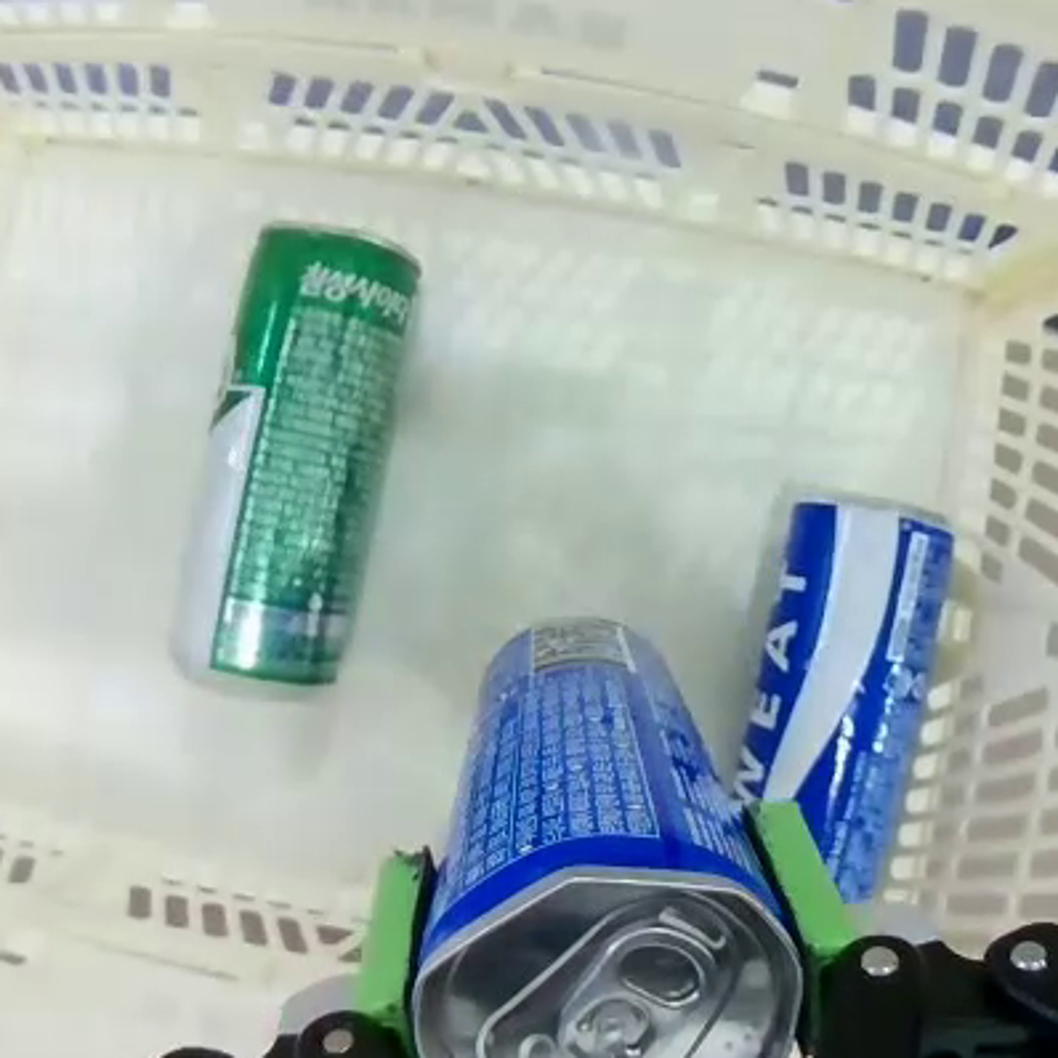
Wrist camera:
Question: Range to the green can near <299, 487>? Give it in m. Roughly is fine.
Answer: 0.26

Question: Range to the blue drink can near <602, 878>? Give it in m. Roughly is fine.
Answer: 0.10

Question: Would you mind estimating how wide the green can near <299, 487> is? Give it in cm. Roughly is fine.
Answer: 5

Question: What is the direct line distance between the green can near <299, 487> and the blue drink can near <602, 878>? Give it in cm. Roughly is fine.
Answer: 18

